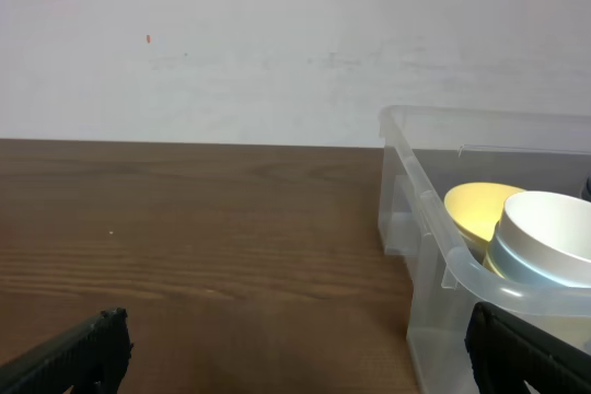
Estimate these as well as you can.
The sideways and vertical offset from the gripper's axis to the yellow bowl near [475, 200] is 191 mm right and 92 mm down.
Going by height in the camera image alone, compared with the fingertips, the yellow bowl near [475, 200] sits higher.
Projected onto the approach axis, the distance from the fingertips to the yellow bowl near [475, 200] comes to 258 mm.
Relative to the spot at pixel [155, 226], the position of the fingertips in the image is lower.
